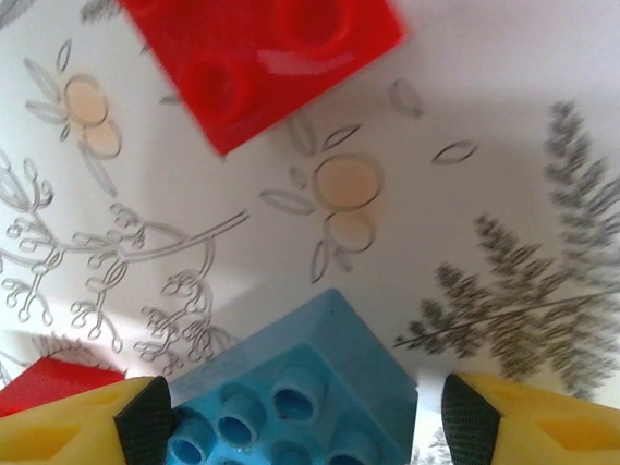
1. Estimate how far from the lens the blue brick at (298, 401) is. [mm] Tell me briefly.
Depth: 82 mm.
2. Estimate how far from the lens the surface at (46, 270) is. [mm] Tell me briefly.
Depth: 114 mm.
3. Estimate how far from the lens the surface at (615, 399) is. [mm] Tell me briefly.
Depth: 83 mm.
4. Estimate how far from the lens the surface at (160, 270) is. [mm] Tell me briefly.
Depth: 102 mm.
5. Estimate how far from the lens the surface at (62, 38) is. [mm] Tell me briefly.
Depth: 84 mm.
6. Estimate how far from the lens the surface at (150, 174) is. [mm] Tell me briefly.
Depth: 92 mm.
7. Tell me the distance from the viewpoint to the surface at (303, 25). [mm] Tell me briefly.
I'd say 52 mm.
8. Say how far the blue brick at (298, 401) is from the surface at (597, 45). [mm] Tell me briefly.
The distance is about 77 mm.
